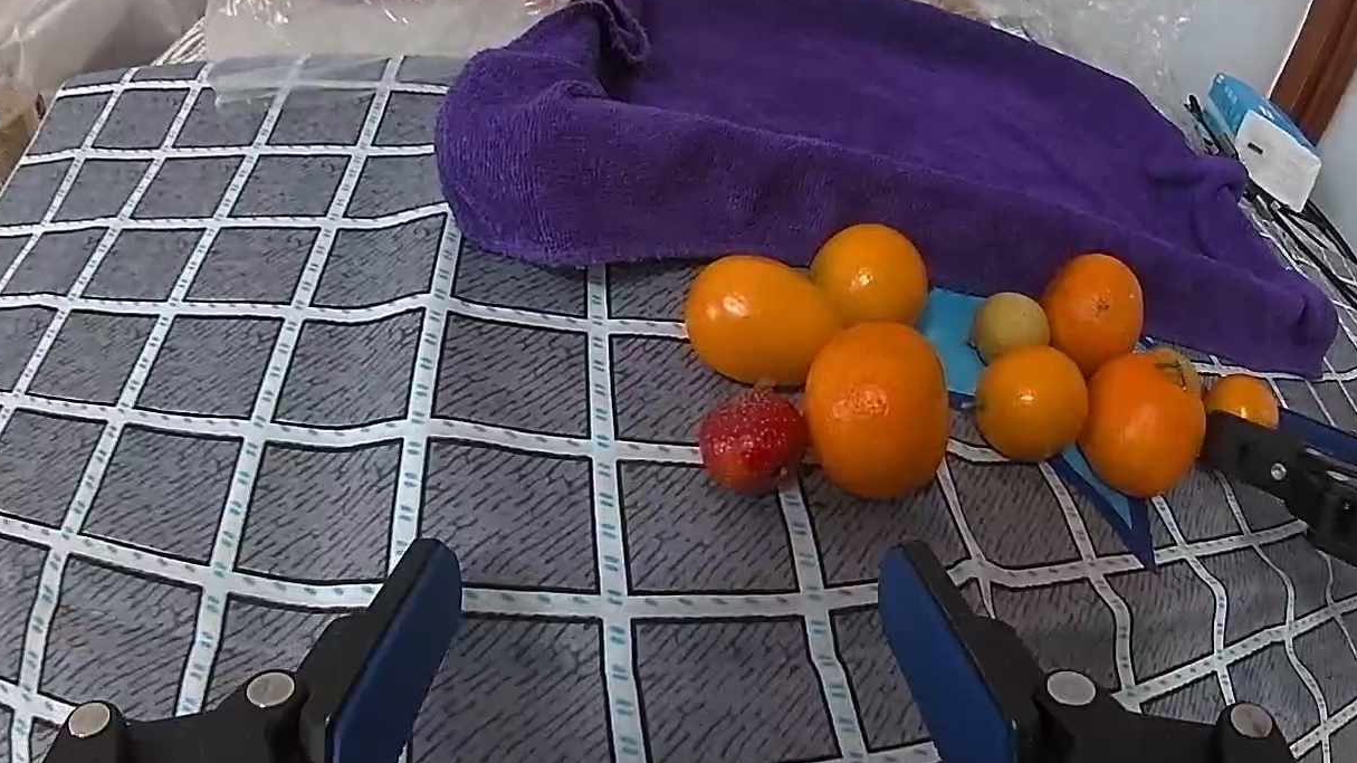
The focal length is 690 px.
From this view, does the red strawberry located at (752, 439) appear wider than 1 cm? (yes/no)
=> yes
Using the red strawberry located at (752, 439) as the anchor, which vertical direction in the image is the purple towel located at (758, 141)? Answer up or down.
=> up
